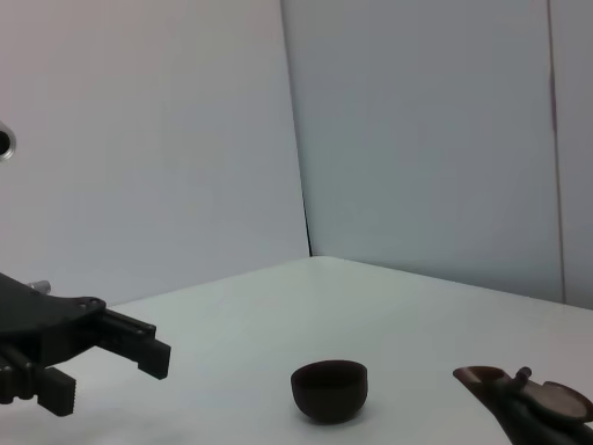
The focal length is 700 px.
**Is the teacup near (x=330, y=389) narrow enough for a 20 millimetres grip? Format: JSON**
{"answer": false}

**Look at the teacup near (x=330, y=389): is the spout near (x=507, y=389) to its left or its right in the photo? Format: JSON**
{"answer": "right"}

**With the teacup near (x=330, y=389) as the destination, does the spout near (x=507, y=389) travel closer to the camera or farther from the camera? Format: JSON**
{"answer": "farther"}

